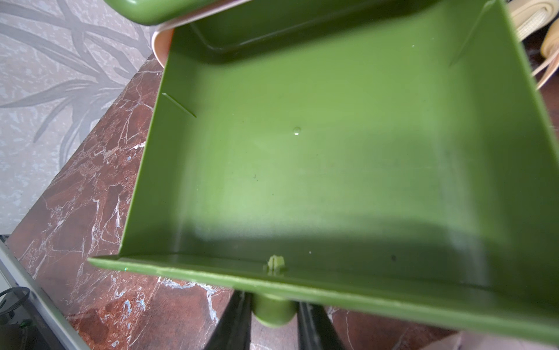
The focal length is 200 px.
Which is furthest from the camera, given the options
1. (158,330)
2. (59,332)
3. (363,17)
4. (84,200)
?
(84,200)

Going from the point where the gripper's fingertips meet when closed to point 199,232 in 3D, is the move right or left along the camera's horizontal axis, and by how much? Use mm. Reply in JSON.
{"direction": "left", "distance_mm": 52}

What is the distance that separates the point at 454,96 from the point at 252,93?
0.411 feet

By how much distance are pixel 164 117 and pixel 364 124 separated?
137 mm

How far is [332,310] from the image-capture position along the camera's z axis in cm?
15.3

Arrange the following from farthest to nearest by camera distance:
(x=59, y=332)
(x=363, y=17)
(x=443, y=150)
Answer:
(x=59, y=332), (x=363, y=17), (x=443, y=150)

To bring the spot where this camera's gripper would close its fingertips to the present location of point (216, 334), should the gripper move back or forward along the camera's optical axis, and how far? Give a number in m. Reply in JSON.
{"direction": "back", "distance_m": 0.032}

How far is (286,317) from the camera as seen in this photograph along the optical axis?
0.076 meters

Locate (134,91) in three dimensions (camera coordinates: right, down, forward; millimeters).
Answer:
(-332, -190, 469)

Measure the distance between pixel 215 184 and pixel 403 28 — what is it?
6.19 inches

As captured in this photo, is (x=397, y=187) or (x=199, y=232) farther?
(x=199, y=232)

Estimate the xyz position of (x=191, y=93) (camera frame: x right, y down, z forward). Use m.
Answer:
(-0.066, -0.063, 0.159)

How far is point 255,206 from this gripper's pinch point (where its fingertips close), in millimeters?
50

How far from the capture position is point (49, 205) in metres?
0.372

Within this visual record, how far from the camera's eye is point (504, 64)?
0.265ft

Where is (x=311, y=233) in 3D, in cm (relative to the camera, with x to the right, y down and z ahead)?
(2.3, 3.2, 11.7)

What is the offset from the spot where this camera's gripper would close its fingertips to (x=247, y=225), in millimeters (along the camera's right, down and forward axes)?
(-17, -20, 34)

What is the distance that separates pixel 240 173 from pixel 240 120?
0.041m

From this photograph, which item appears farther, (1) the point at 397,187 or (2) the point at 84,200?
(2) the point at 84,200

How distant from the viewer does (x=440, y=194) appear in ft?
0.327

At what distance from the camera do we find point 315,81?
5.45 inches

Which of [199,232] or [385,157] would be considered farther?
[199,232]

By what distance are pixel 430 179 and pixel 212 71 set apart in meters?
0.175

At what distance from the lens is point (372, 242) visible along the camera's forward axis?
106 millimetres

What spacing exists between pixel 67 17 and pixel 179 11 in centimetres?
57.1

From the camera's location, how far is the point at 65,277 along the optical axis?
0.274 m

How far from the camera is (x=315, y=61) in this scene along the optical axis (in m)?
0.142
